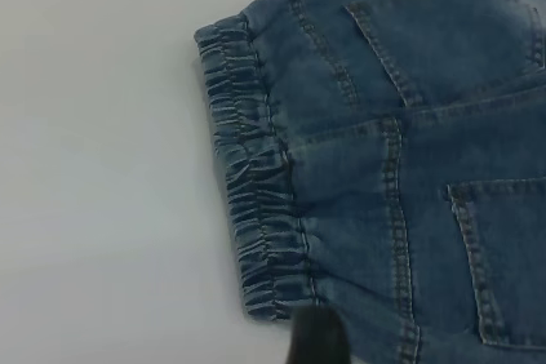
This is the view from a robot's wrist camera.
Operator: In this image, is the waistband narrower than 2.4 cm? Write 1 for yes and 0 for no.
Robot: 0
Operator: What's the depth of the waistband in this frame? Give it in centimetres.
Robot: Around 50.8 cm
